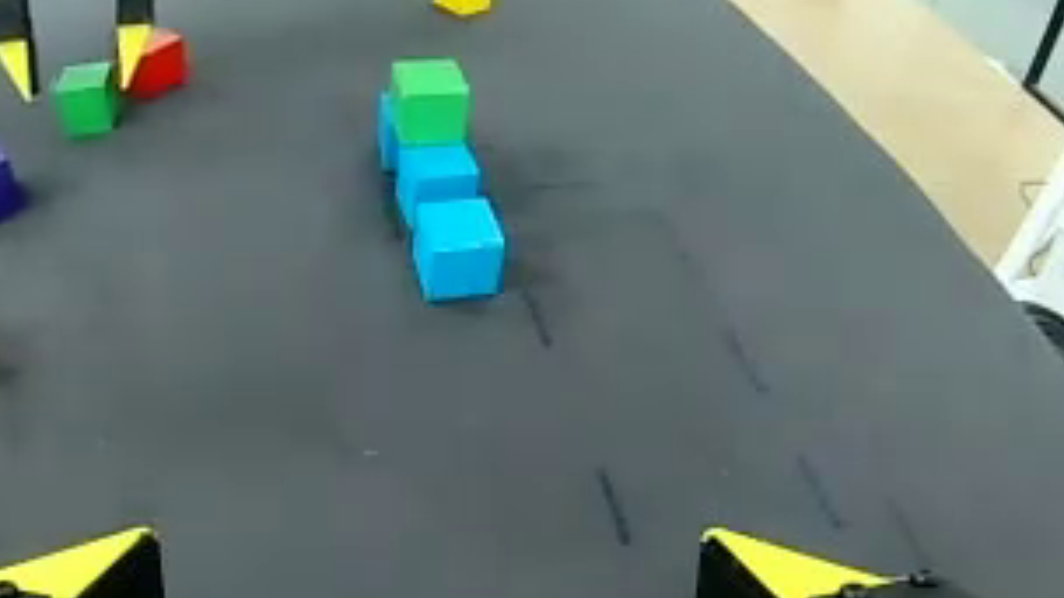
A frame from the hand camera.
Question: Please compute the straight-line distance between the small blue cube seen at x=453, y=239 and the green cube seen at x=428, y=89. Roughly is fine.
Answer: 0.07 m.

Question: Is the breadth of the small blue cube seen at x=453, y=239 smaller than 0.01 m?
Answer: No.

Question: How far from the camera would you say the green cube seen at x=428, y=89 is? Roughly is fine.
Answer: 0.32 m.

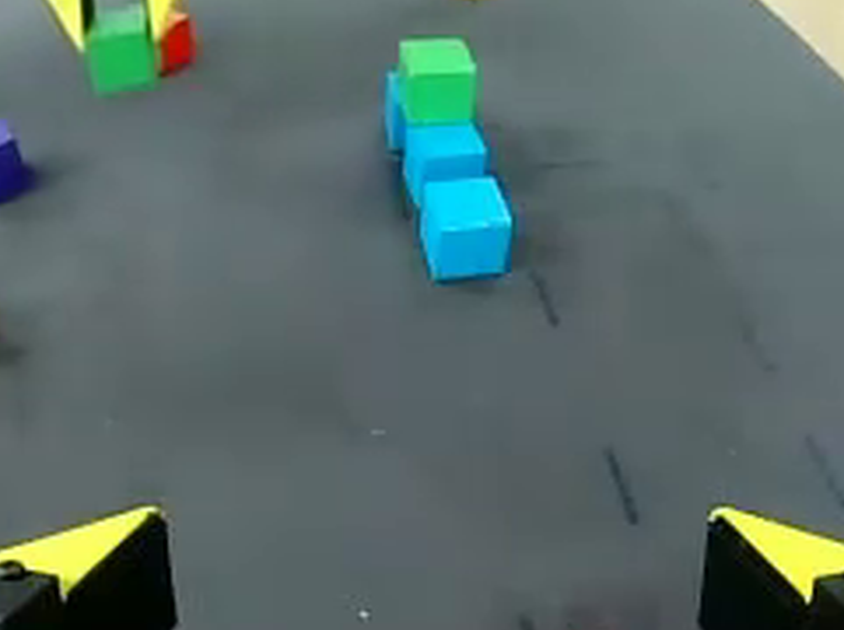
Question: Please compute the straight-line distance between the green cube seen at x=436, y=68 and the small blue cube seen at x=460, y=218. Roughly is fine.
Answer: 0.07 m.

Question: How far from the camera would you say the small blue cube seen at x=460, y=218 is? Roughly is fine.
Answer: 0.29 m.

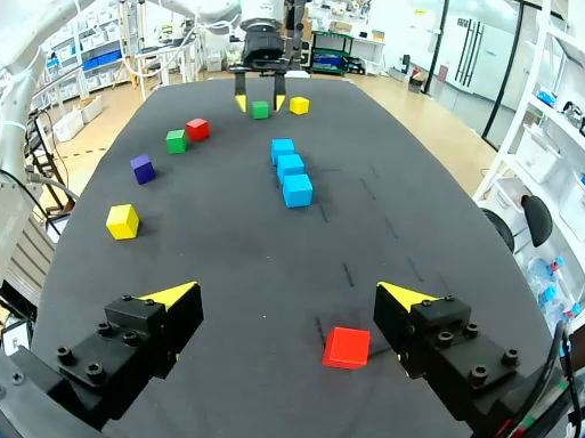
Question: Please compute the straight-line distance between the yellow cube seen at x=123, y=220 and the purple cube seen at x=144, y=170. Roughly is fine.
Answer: 0.11 m.

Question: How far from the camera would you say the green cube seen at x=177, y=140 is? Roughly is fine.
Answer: 0.36 m.

